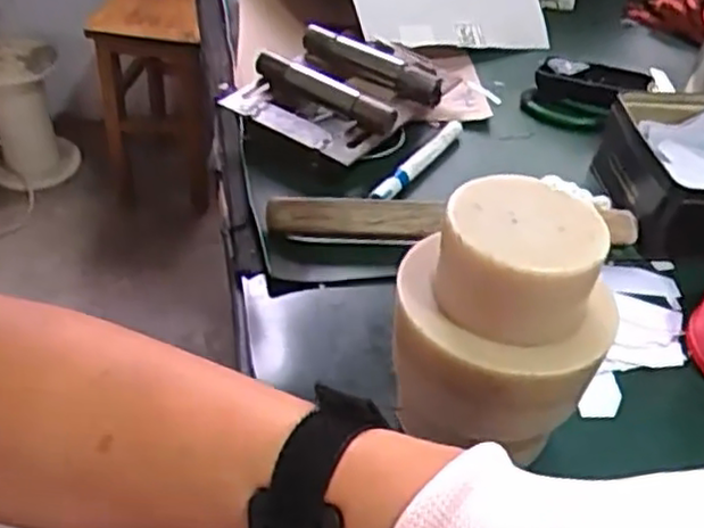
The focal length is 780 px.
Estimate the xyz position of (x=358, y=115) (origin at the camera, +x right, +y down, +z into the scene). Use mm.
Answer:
(6, -126, 657)

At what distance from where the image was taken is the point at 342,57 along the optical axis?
2.412ft

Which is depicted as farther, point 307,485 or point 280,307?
point 280,307

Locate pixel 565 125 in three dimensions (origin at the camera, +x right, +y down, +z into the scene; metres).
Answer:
(0.209, -0.135, 0.755)

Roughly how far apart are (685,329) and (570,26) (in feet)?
1.904

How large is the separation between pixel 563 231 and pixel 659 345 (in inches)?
7.66

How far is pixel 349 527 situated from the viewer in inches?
9.81

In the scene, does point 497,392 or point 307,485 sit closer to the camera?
point 307,485

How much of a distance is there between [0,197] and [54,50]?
1.293 feet

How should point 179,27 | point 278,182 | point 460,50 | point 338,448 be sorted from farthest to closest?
point 179,27
point 460,50
point 278,182
point 338,448

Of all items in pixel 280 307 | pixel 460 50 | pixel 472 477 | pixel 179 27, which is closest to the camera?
pixel 472 477

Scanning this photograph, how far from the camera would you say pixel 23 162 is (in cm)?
194.4

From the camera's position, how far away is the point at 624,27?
37.85 inches

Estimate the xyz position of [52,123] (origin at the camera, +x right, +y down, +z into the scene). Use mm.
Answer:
(-804, -378, 2089)

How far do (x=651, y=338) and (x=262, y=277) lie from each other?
27.4 centimetres

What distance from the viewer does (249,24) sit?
102.2 cm

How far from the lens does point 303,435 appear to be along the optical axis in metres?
0.271

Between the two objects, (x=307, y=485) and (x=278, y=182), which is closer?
(x=307, y=485)

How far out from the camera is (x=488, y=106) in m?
0.779

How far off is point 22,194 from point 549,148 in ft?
5.235

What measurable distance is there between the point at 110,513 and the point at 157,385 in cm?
5.1

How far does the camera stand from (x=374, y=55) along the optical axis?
73.1 cm

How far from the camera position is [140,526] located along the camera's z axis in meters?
0.293
